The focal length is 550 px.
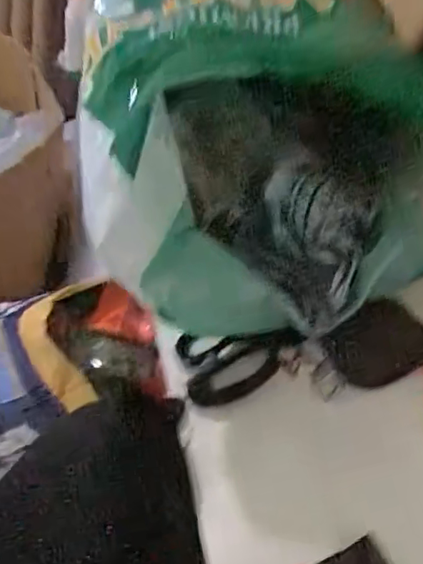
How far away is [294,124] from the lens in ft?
1.561

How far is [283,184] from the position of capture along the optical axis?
49.3cm

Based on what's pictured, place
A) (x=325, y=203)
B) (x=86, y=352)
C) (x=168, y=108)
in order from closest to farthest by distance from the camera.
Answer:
(x=168, y=108) → (x=325, y=203) → (x=86, y=352)

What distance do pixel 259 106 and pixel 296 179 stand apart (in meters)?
0.069

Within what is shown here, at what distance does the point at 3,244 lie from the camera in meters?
1.590

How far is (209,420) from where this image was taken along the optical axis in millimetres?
473

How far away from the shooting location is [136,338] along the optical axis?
0.925 metres

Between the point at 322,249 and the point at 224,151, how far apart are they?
121 millimetres

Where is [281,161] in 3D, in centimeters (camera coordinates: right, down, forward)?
(6.2, -9.6, 48.6)

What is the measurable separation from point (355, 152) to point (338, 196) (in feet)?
0.127

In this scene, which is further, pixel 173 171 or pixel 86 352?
pixel 86 352

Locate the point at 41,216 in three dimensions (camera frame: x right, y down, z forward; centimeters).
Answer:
(-42.7, -15.0, 149.3)

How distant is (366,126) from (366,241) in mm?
96

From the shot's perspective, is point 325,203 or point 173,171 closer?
point 173,171

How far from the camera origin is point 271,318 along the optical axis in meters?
0.503

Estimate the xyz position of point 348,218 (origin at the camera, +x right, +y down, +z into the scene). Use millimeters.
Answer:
(126, -53, 508)

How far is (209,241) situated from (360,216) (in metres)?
0.139

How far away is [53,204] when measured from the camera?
1.447 metres

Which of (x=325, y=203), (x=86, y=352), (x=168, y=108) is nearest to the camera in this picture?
(x=168, y=108)

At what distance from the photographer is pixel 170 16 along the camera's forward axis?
41.1cm

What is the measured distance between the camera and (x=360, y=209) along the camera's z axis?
0.508 meters

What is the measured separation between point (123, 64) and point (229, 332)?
0.227 meters
